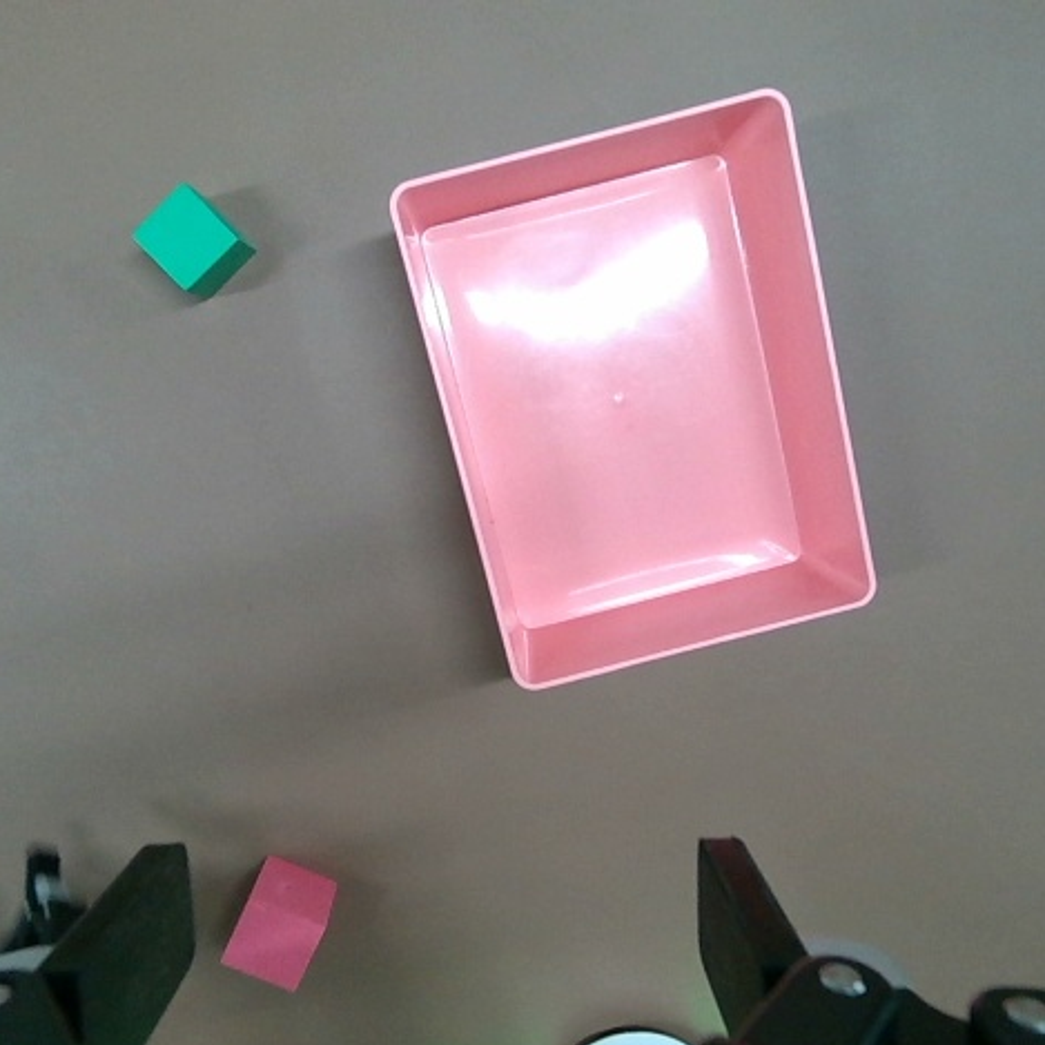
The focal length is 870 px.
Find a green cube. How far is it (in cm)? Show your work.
Location: (197, 246)
Opposite edges: (166, 270), (220, 216)
Apparent span = √((220 − 166)² + (270 − 216)²) = 76 px
Physical span ≈ 4.9 cm
Depth = focal length × physical span ÷ apparent span = 870 × 4.9 ÷ 76 = 56.1 cm
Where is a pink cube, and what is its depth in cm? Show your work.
Location: (281, 925)
Opposite edges: (246, 908), (319, 940)
Apparent span = √((319 − 246)² + (940 − 908)²) = 80 px
Physical span ≈ 5.9 cm
Depth = focal length × physical span ÷ apparent span = 870 × 5.9 ÷ 80 = 64.2 cm
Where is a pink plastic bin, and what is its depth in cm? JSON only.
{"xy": [618, 290], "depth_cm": 60.7}
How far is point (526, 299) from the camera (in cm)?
60.6
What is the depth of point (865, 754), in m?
0.68
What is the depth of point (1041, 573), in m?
0.66
